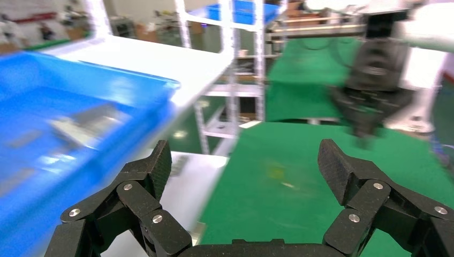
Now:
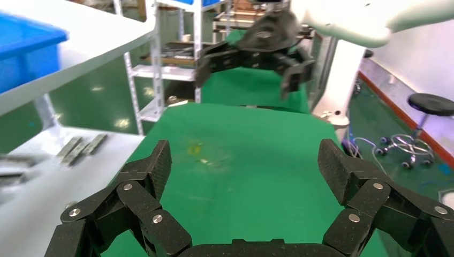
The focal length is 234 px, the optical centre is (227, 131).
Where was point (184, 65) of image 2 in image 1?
[245, 81]
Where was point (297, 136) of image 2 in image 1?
[385, 156]
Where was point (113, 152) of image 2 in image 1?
[195, 174]
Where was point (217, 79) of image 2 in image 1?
[281, 94]
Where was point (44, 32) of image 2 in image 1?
[162, 83]
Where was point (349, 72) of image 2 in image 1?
[431, 73]
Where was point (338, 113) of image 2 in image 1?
[417, 119]
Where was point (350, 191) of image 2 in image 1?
on the gripper
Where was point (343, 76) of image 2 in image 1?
[424, 78]
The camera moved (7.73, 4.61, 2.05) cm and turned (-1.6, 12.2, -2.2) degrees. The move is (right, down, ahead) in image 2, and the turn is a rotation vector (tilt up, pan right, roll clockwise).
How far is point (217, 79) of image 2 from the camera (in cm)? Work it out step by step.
In image 1: (281, 94)
Lens distortion: small
Corrected for the turn = (281, 94) rotated by (1.6, -12.2, 2.2) degrees = (232, 89)
Parallax in x = 232 - 217 = 15 px
Pixels from centre = 232 - 227 = 5 px
Depth = (focal length · move right - pixels from centre · move ahead) / parallax = (234 · 7.73 - 5 · 2.05) / 15 = (1808.82 - 10.25) / 15 = 1798.57 / 15 = 119.9 cm
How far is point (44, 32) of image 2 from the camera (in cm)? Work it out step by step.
In image 1: (162, 83)
Lens distortion: small
Corrected for the turn = (162, 83) rotated by (1.6, -12.2, 2.2) degrees = (106, 68)
Parallax in x = 106 - 44 = 62 px
Pixels from centre = 106 - 227 = -121 px
Depth = (focal length · move right - pixels from centre · move ahead) / parallax = (234 · 7.73 - (-121) · 2.05) / 62 = (1808.82 - (-248.05)) / 62 = 2056.87 / 62 = 33.2 cm
